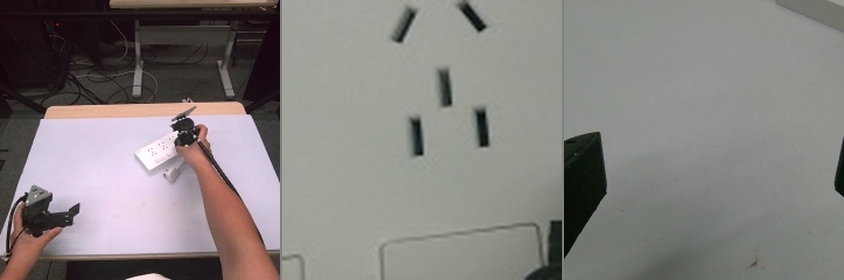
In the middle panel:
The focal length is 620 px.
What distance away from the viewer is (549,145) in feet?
0.38

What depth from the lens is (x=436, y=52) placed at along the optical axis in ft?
0.41

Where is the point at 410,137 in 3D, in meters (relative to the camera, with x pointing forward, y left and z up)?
(0.122, 0.002, 0.001)

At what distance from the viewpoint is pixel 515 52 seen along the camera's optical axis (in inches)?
4.76

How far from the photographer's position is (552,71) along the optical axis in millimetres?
118

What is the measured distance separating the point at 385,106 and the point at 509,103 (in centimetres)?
2.4

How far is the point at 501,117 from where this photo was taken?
118 millimetres

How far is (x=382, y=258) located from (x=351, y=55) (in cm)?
4.1

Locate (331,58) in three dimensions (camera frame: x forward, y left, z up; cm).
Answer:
(13.0, 1.7, 1.6)

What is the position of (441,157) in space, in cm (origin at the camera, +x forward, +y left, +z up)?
(12.0, -0.4, -0.3)

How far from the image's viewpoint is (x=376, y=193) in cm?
12.1

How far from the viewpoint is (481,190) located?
0.12 m

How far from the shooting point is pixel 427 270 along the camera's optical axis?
11.5 centimetres

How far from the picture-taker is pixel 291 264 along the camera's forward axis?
0.399 ft
